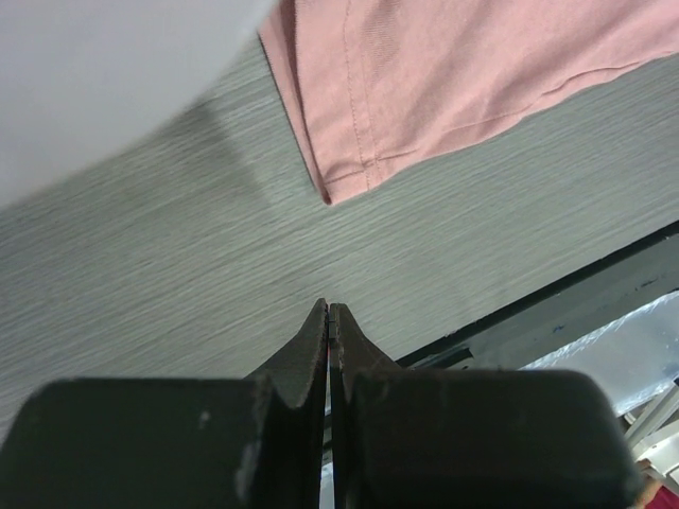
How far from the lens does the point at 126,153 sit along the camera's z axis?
0.144 meters

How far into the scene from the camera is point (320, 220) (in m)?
0.197

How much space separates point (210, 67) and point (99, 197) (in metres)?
0.063

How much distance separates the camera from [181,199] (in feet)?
0.536

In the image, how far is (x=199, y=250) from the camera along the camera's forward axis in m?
0.183

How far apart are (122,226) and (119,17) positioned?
0.245 feet

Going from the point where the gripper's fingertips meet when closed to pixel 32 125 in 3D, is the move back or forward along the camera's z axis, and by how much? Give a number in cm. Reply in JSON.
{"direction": "back", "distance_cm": 2.1}

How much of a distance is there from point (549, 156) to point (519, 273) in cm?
9.9

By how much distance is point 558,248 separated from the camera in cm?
29.4

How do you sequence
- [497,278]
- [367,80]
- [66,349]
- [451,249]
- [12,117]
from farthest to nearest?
[497,278], [451,249], [66,349], [367,80], [12,117]

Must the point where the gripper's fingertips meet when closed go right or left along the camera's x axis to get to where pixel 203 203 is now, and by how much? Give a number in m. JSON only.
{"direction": "left", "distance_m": 0.052}

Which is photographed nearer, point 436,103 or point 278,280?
point 436,103

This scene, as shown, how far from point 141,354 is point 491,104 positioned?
20.7 cm

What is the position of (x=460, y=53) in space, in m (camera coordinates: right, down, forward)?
(0.047, -0.079, 0.160)

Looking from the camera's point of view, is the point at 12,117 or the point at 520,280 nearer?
the point at 12,117

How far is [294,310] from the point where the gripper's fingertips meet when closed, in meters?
0.087

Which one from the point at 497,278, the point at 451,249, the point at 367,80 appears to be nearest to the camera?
the point at 367,80

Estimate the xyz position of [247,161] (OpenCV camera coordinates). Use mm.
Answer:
(-36, -37, 163)

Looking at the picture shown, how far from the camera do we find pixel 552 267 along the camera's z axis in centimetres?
30.9

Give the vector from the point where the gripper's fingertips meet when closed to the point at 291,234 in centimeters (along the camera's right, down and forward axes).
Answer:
(-2.0, -2.9, 4.6)

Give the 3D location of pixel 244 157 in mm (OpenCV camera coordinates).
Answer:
(-37, -38, 161)

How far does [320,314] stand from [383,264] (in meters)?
0.112

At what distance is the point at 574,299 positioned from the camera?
1.167ft

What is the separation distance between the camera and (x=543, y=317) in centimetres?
35.7

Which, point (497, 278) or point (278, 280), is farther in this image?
point (497, 278)

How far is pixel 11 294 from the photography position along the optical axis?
0.163 metres

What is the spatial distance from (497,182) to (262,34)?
146mm
